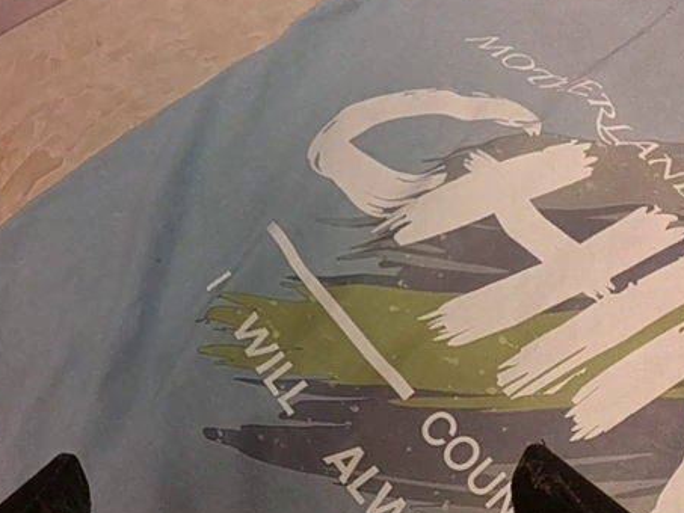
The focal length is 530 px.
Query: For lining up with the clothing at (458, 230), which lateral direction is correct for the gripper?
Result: Right
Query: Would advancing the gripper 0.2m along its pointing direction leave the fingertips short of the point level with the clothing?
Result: Nope
